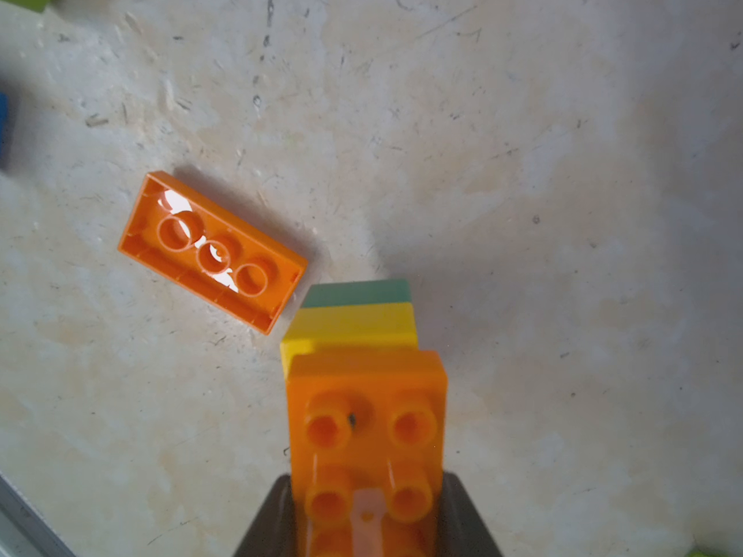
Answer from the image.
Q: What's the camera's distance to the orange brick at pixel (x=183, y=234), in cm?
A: I'd estimate 14.9 cm.
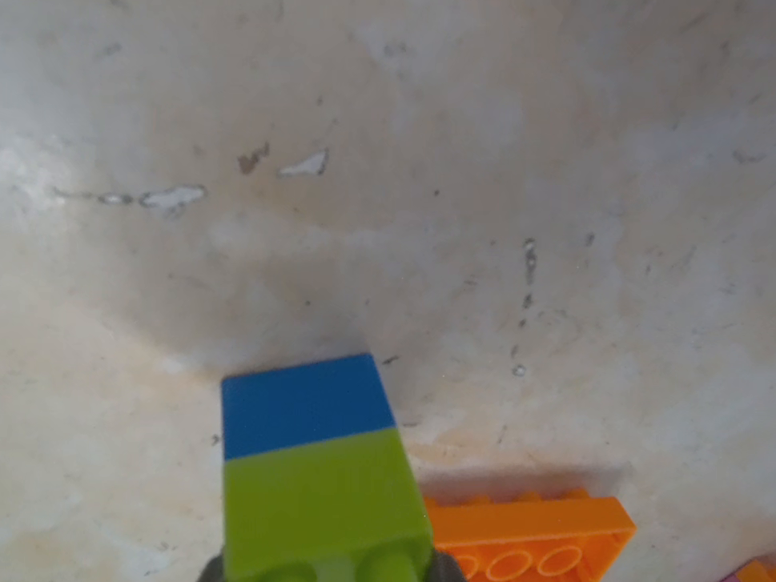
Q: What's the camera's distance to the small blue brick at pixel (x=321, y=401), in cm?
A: I'd estimate 9.2 cm.
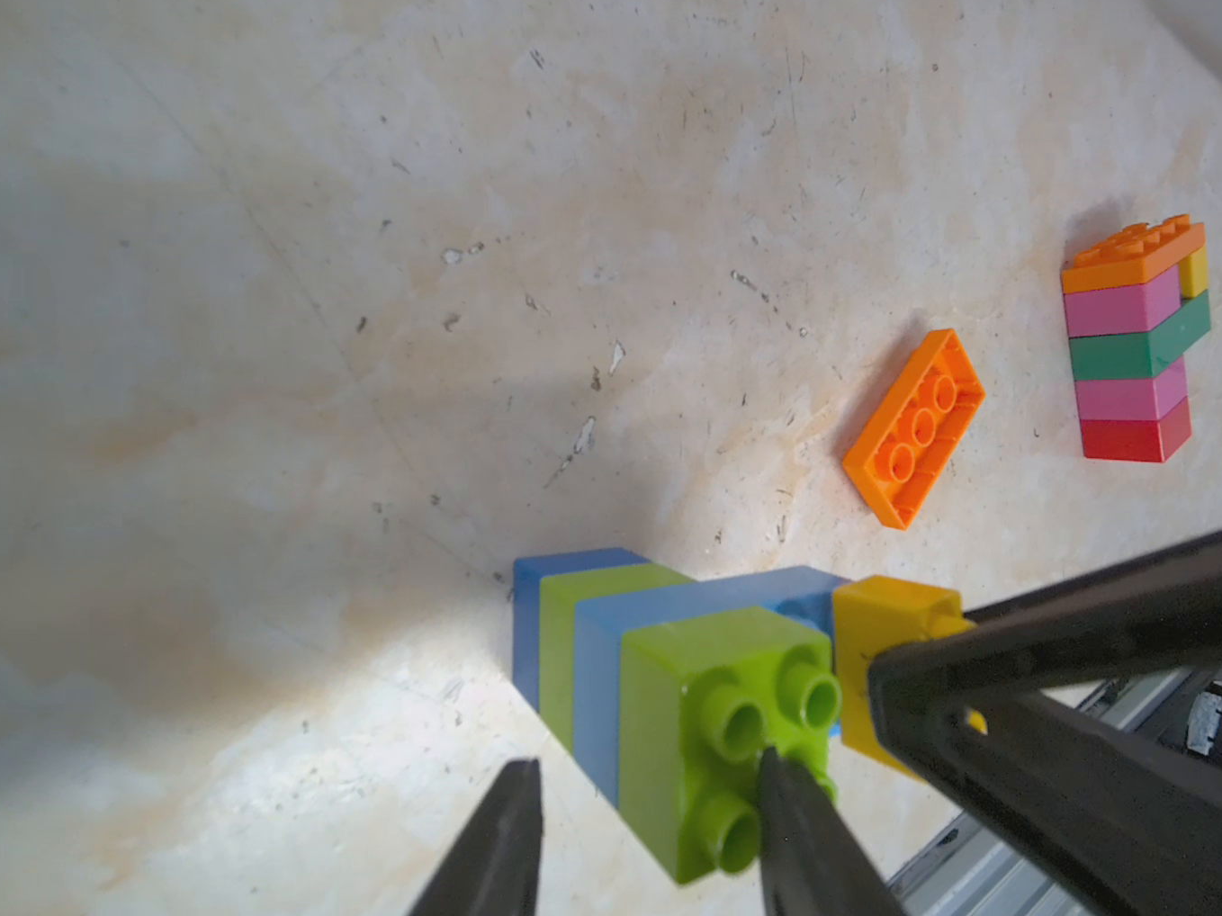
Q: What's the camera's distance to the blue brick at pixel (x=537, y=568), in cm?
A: I'd estimate 14.1 cm.
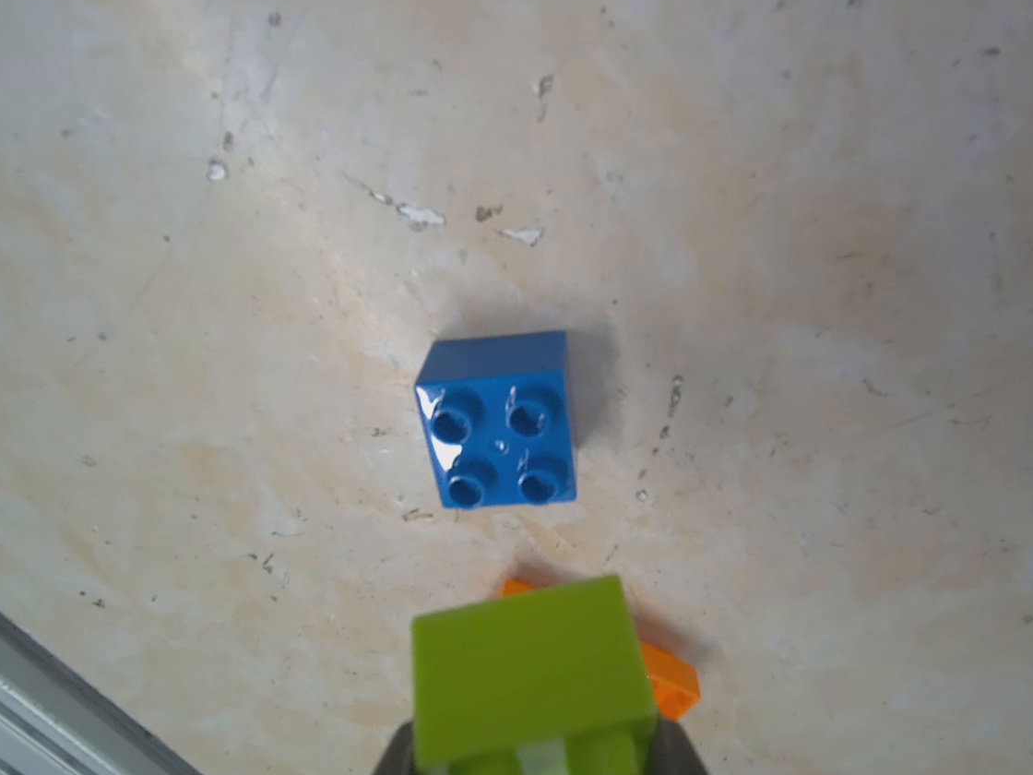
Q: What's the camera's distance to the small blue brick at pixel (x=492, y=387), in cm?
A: I'd estimate 12.9 cm.
